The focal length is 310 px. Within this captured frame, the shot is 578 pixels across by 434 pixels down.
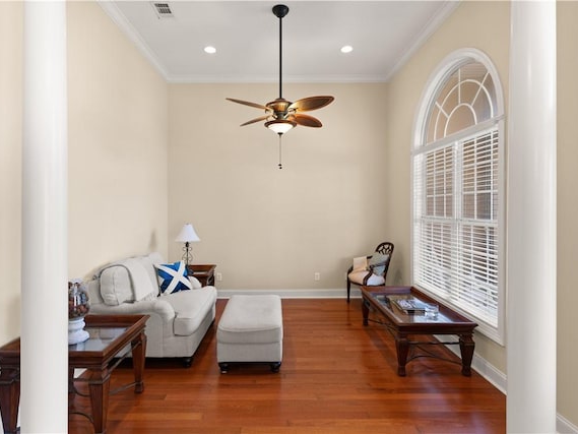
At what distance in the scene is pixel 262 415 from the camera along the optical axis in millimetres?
2175

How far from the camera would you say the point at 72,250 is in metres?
2.56

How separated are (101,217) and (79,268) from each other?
57 centimetres

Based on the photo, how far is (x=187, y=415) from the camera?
2.16 m

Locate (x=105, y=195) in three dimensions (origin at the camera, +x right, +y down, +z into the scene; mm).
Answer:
(-1875, -217, 3089)

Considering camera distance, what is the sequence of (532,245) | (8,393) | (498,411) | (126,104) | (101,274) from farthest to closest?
(126,104) → (101,274) → (498,411) → (8,393) → (532,245)

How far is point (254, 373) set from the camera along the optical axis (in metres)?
2.74

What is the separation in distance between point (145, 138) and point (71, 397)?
3070 millimetres

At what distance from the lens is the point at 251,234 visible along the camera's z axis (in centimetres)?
510

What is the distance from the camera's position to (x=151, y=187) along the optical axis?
4386mm

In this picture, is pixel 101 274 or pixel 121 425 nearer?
pixel 121 425

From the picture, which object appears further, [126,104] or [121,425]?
[126,104]

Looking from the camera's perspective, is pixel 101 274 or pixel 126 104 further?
pixel 126 104

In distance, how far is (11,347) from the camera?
1.79 metres

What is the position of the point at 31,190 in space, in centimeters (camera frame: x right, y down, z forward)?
(-108, -11, 126)

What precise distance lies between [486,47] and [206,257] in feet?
14.5

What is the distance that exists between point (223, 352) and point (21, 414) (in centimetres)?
159

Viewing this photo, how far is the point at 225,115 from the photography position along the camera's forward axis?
5026mm

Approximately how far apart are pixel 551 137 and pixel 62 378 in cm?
221

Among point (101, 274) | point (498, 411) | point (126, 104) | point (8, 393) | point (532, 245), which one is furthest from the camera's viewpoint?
point (126, 104)

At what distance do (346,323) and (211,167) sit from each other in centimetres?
316

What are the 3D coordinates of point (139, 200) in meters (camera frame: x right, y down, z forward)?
(-1.95, -0.21, 3.97)

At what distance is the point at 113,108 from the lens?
3261 mm
